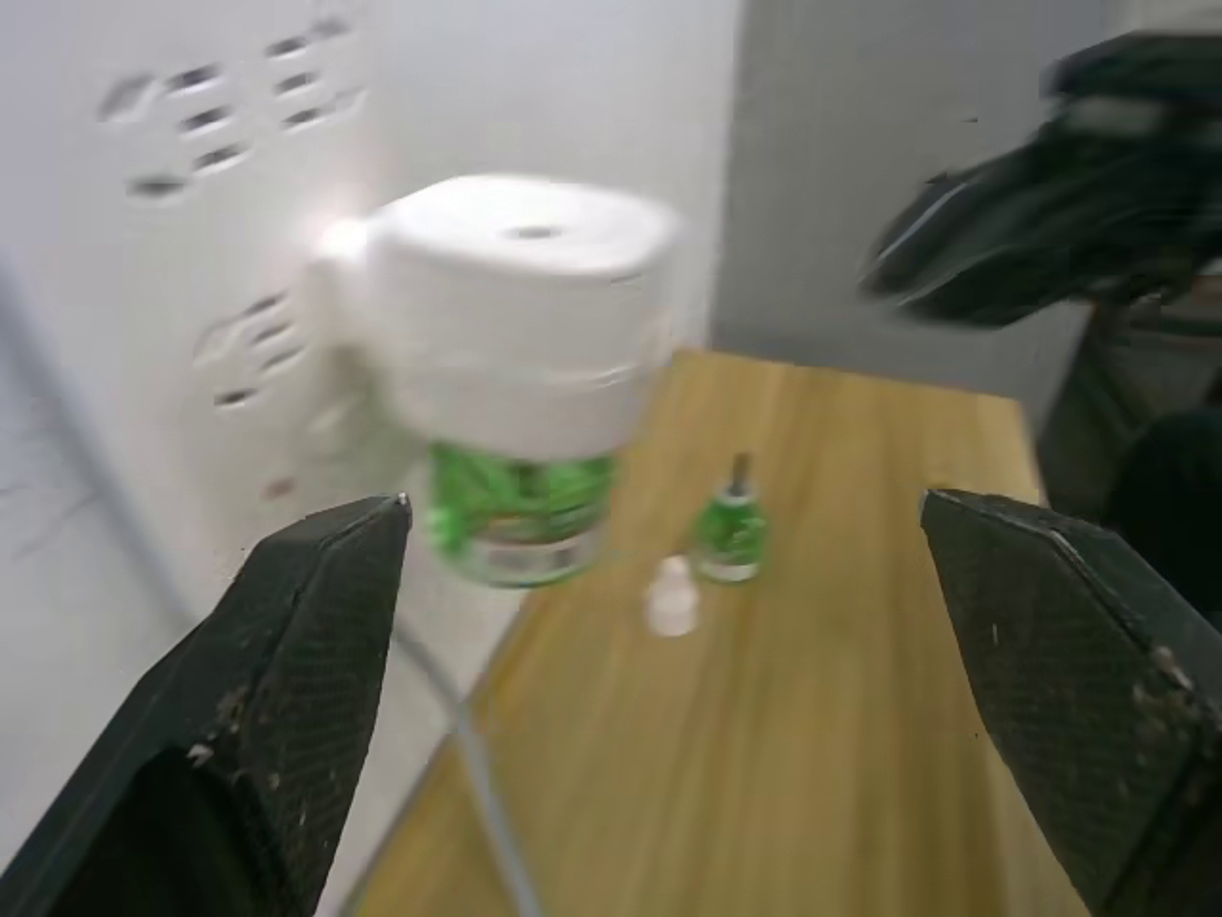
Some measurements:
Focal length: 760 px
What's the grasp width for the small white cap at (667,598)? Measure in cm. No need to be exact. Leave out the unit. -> 3
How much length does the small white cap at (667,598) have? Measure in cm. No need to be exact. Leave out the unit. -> 4
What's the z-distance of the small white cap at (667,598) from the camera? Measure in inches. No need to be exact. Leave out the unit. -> 15
